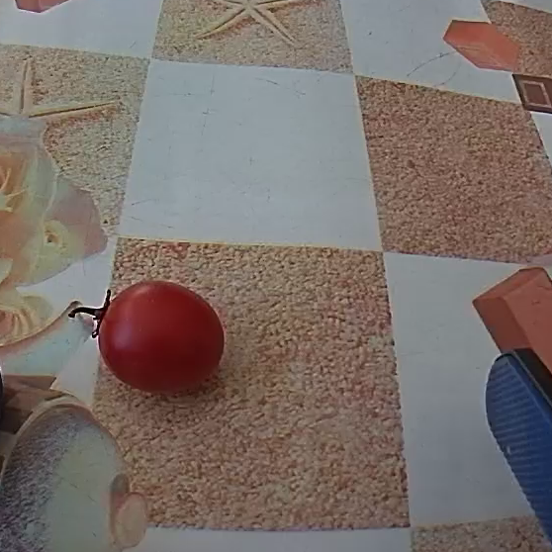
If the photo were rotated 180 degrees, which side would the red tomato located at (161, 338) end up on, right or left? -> right
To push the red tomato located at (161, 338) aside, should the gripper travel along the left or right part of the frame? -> left
